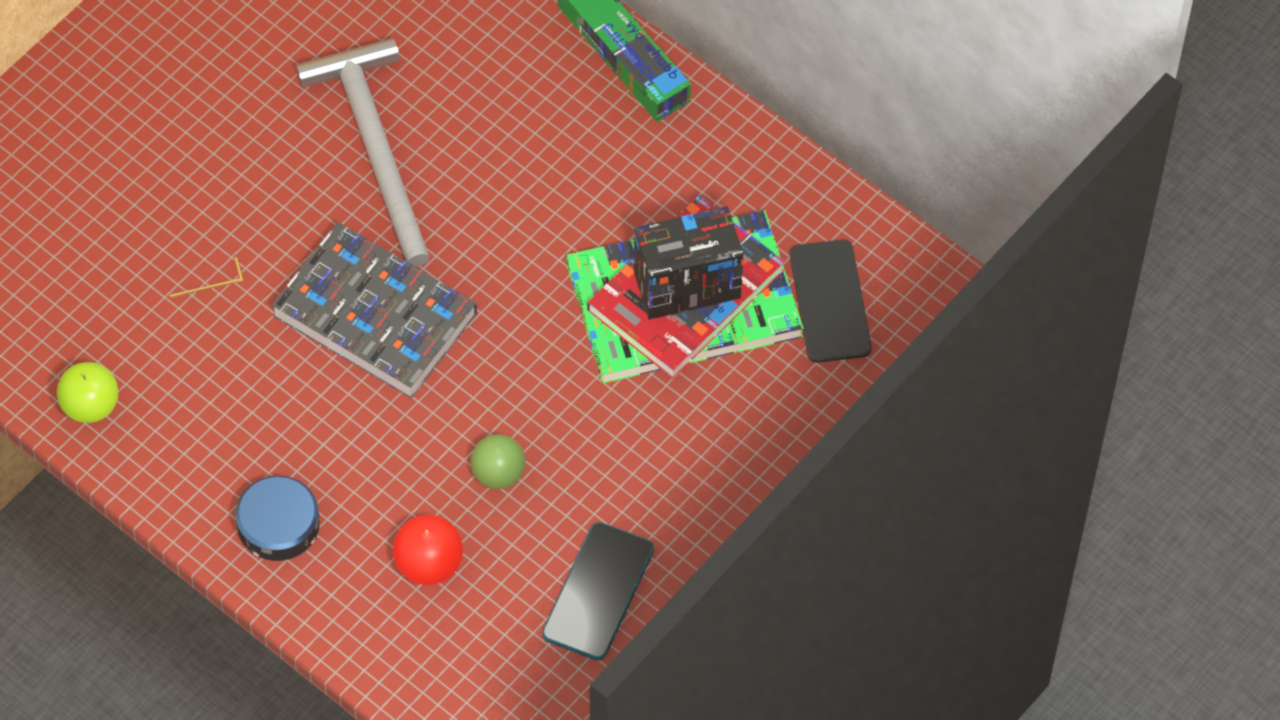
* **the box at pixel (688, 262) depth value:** 4.63 meters.
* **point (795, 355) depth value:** 4.74 meters.
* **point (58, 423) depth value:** 4.69 meters.
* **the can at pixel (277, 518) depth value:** 4.60 meters.
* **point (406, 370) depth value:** 4.69 meters.
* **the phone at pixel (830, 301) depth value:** 4.76 meters.
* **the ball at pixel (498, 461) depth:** 4.61 meters.
